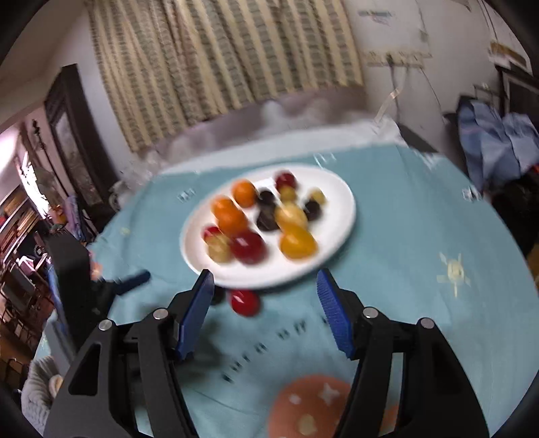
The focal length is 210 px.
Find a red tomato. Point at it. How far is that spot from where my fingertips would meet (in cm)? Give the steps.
Where the fingertips would meet: pixel (268, 277), depth: about 12.9 cm
Red tomato: pixel (244, 302), depth: about 19.6 cm
Forward = object depth - fingertip depth = 19.6 - 12.9 = 6.7 cm
Right of the fingertips: about -2.3 cm
Down from the fingertips: about 4.6 cm
Distance = sqrt(forward^2 + right^2 + down^2) = sqrt(6.7^2 + (-2.3)^2 + 4.6^2) = 8.4 cm
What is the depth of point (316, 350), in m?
0.153
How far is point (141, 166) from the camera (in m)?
1.143
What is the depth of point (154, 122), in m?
1.018
